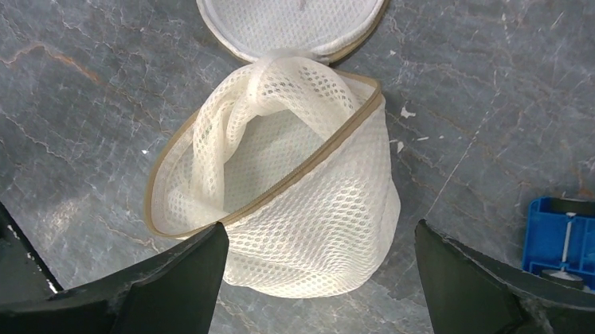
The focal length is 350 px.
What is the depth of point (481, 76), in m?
0.244
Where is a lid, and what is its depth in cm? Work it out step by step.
Position in the image: (324, 27)
Opposite edges: (211, 31), (372, 31)
Size in the image = 372 - 211 = 161 px
Real size ≈ 13.0 cm
Distance = focal length × real size / size in the image = 350 × 13.0 / 161 = 28.3 cm
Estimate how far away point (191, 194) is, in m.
0.258
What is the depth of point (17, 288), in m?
0.343
